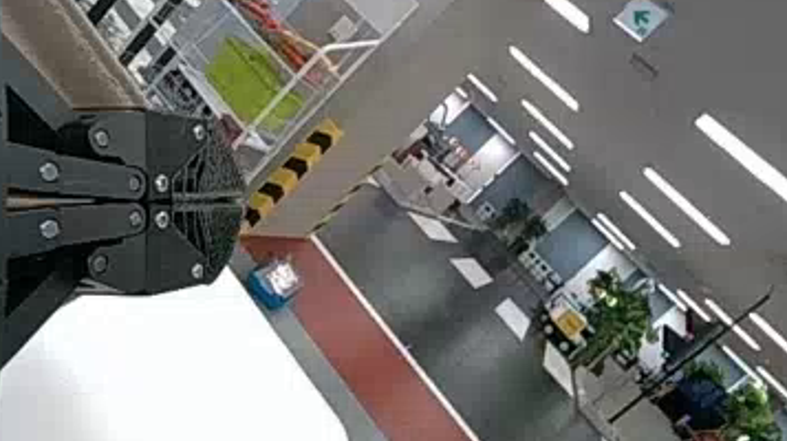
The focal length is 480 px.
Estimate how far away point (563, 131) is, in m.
8.357
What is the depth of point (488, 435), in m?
3.255
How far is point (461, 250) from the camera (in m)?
8.398
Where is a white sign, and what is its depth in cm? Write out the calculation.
Position in the image: (644, 16)
Endpoints: (626, 33), (654, 5)
Span in the image = sqrt((654 - 626)^2 + (33 - 5)^2) = 40 px
Physical span ≈ 23.5 cm
Depth = focal length * physical span / span in the image = 480 * 23.5 / 40 = 282.0 cm
